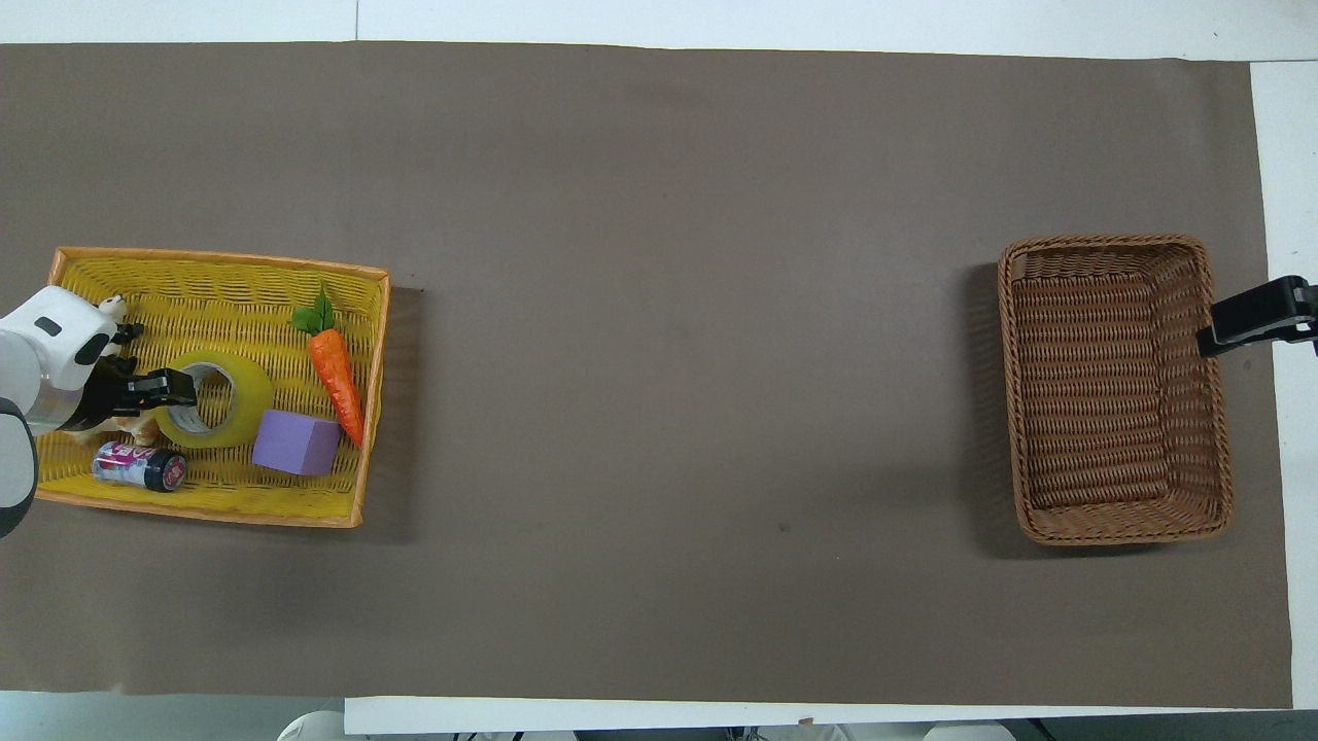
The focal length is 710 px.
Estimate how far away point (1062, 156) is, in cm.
87.7
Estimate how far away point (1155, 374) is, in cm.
83.9
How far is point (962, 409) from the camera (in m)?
0.848
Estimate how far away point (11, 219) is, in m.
0.876
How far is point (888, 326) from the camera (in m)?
0.856
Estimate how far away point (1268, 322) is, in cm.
45.5
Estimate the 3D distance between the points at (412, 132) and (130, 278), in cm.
37.3
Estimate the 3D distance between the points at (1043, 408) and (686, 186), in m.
0.505
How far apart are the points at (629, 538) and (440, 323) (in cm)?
34.5
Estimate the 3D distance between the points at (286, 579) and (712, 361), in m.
0.559
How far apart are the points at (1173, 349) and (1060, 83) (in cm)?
35.4
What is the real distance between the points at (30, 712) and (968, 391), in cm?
204.7
